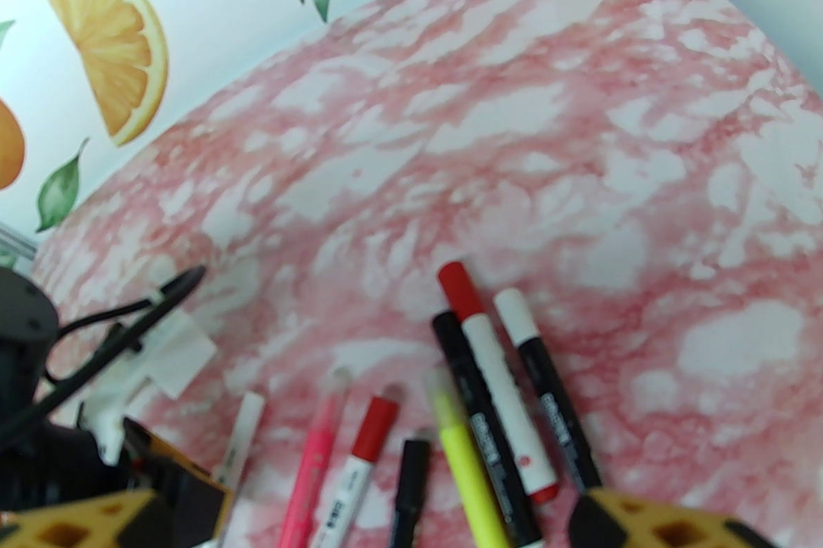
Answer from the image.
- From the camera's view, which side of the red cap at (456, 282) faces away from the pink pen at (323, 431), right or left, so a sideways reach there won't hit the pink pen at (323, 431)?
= right
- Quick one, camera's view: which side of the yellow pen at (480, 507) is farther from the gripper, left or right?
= right
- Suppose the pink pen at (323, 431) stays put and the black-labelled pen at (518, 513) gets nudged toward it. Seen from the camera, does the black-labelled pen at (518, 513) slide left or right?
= left
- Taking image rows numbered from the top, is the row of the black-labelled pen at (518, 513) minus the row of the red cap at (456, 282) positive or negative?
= positive
